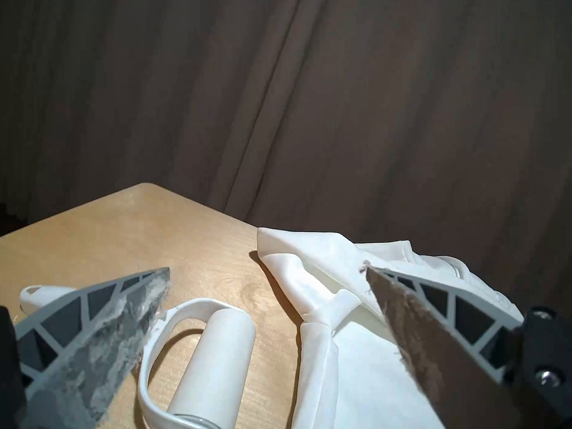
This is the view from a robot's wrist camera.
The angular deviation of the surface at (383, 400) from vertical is 89°.
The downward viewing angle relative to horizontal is 19°.
